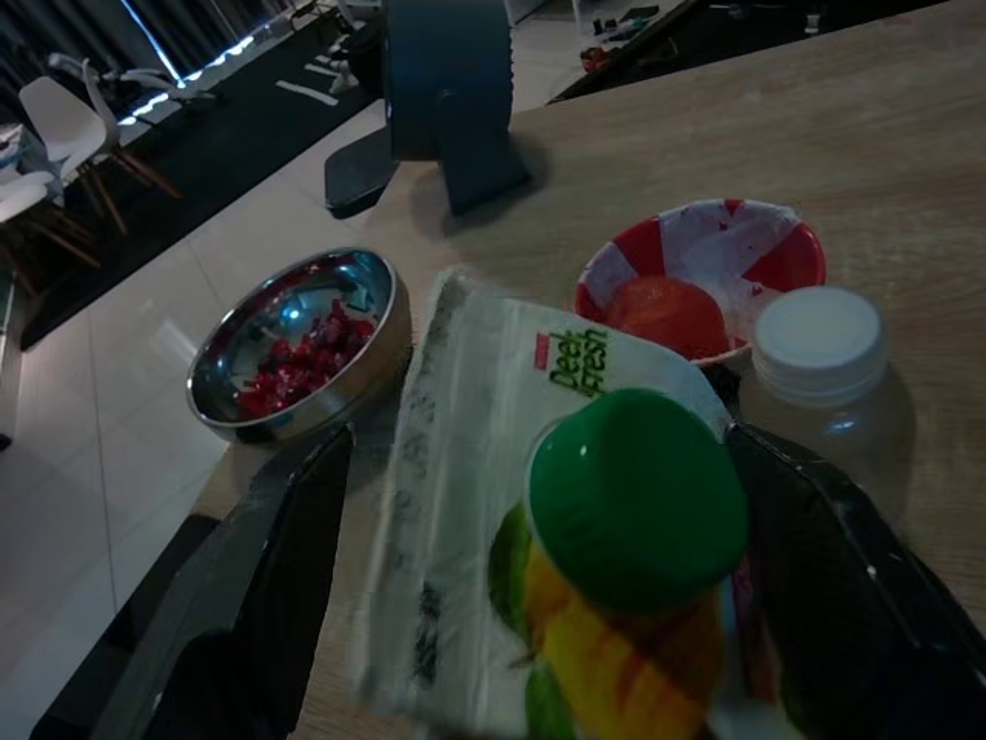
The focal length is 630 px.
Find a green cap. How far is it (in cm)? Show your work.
Pixel: (635, 497)
Endpoints: (578, 411), (696, 595)
Size in the image = sqrt((696 - 578)^2 + (595 - 411)^2) = 219 px
Actual size: about 2.8 cm
Distance from the camera = focal length * actual size / size in the image = 630 * 2.8 / 219 = 8.1 cm
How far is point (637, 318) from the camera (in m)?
0.357
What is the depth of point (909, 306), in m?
0.343
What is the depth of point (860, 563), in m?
0.071
